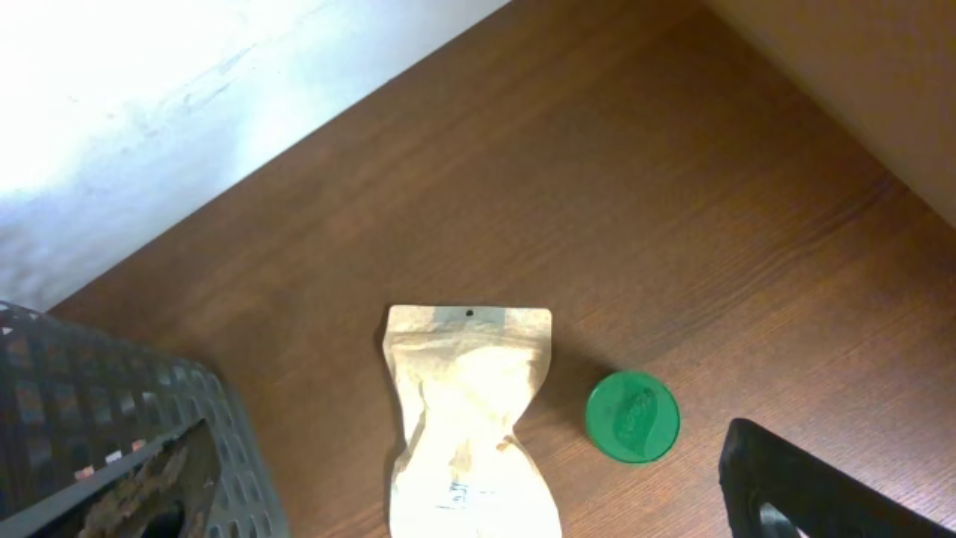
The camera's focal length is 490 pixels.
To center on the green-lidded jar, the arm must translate right.
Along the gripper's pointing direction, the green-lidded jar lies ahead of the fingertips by 0.201 m.
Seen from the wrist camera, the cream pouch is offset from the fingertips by 0.008 m to the left.
